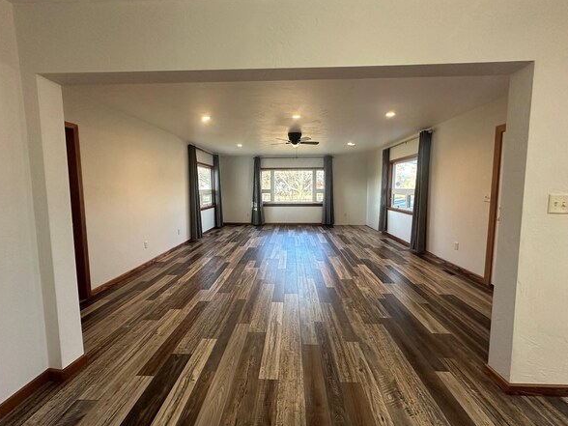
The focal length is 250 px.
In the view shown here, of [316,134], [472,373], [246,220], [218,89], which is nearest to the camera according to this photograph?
[472,373]

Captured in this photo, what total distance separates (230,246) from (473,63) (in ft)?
16.0

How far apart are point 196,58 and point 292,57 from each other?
0.57 meters

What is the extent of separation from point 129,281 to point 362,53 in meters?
3.80

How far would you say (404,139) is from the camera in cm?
543

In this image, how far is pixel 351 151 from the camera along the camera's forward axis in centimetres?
720

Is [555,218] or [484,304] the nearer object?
[555,218]

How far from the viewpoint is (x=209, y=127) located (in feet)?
14.0

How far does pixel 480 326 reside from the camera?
234 centimetres

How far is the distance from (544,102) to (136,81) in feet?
8.18

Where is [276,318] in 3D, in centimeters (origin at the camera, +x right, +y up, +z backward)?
(-8, -105, -247)

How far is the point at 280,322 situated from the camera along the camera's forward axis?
94.3 inches

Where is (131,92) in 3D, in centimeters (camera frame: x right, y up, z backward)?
(-167, 132, -267)

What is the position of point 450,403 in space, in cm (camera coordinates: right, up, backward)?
(101, -116, -152)

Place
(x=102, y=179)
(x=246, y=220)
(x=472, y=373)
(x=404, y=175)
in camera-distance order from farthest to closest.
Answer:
(x=246, y=220) → (x=404, y=175) → (x=102, y=179) → (x=472, y=373)

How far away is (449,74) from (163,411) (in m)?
2.68

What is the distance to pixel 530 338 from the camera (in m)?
1.57

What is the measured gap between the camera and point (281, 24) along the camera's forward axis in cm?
143

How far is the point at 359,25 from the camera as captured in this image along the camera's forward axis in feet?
4.65

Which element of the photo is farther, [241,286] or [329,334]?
[241,286]

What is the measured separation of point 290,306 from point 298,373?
3.20 ft

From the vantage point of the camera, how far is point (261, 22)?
144cm

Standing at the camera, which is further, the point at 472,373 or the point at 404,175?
the point at 404,175
